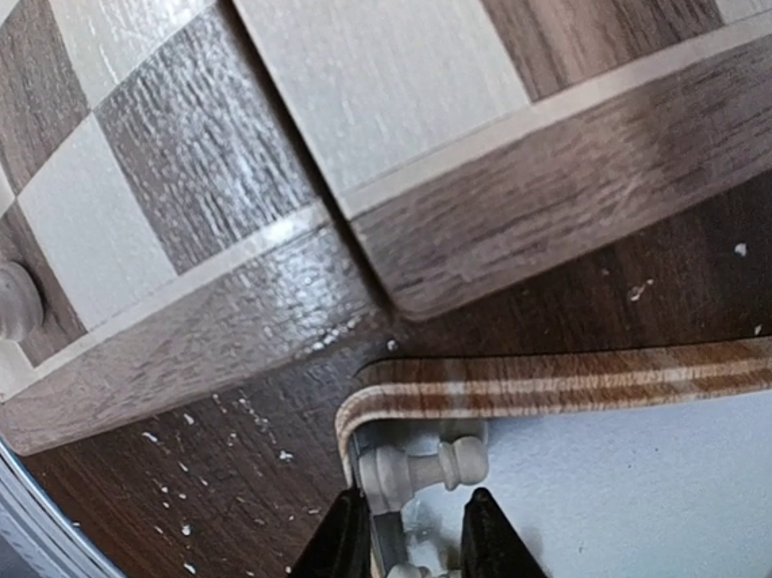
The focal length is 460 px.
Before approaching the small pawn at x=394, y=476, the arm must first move five millimetres to the left and twelve millimetres up.
